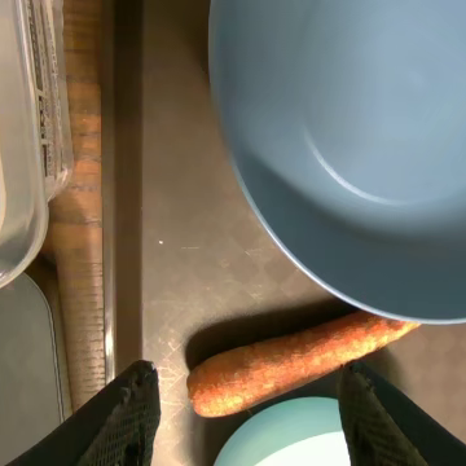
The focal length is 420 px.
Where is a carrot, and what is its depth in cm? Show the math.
Location: (258, 370)
Endpoints: (293, 334), (311, 380)
Apparent span = sqrt((311 - 293)^2 + (380 - 334)^2) = 49 px
Actual span ≈ 2.2 cm
Depth = focal length * actual span / apparent span = 420 * 2.2 / 49 = 18.9 cm
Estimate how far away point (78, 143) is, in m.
0.18
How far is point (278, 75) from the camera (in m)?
0.18
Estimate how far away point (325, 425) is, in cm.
18.5
